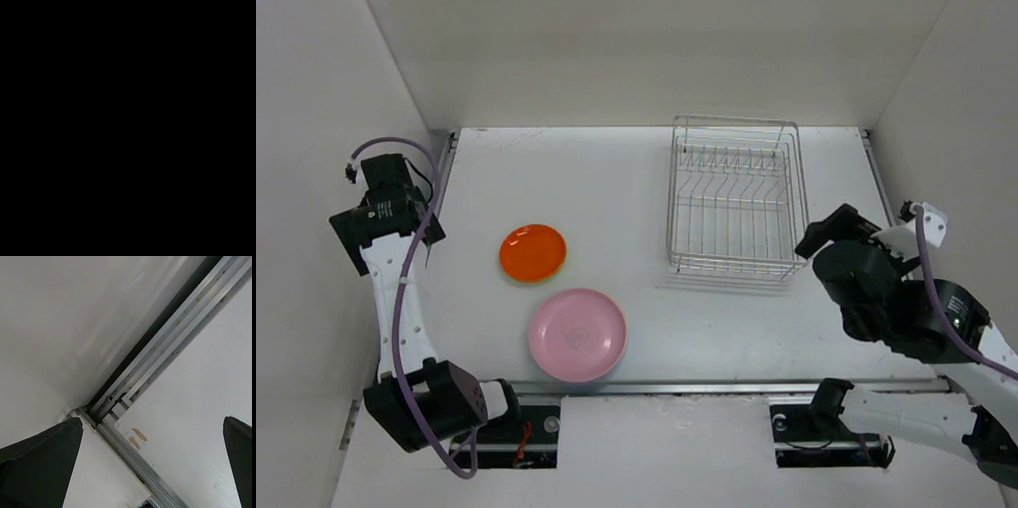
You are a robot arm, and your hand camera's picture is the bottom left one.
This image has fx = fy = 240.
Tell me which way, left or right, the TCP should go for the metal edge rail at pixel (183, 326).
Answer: right
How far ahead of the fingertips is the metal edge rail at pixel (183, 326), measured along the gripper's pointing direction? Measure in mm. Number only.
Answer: 252
